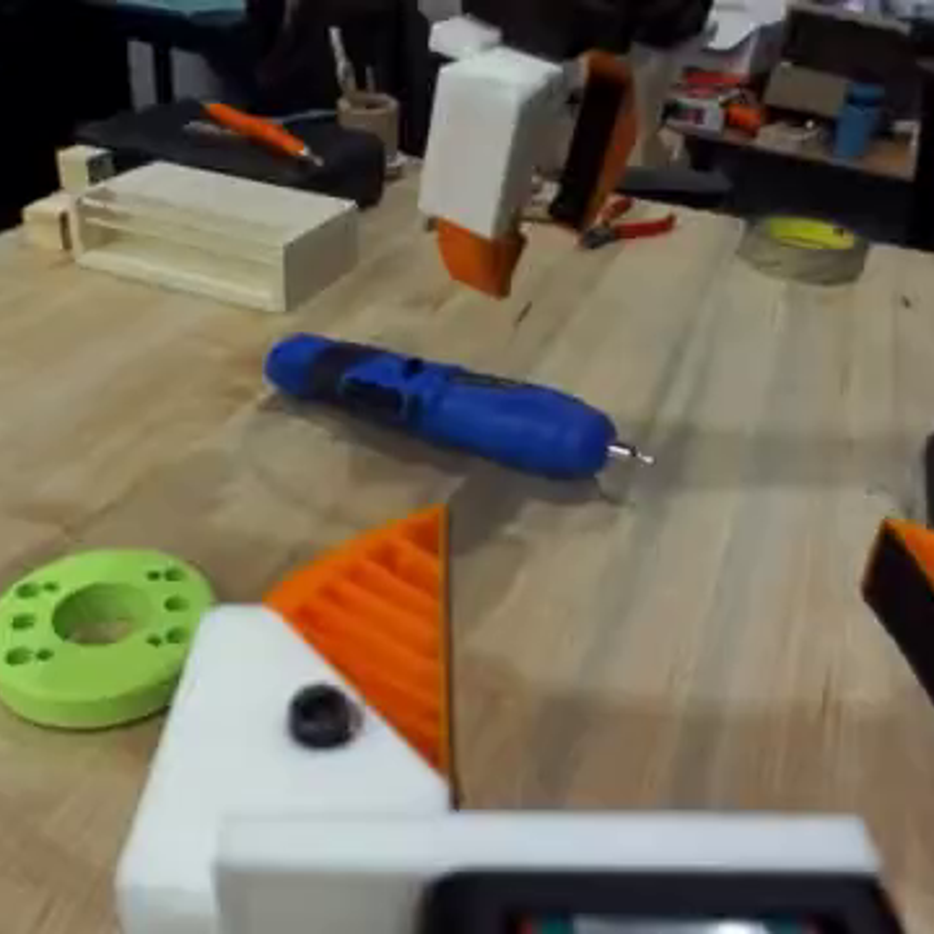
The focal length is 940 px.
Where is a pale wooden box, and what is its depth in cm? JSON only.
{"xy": [216, 234], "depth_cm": 67.3}
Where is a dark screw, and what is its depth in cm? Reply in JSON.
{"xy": [325, 714], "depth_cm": 15.6}
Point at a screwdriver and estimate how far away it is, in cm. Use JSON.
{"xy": [527, 426], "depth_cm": 49.3}
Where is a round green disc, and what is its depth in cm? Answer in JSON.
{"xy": [89, 626], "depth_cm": 38.9}
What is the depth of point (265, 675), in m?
0.166
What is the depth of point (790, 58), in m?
2.325
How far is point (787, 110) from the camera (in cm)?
224.5
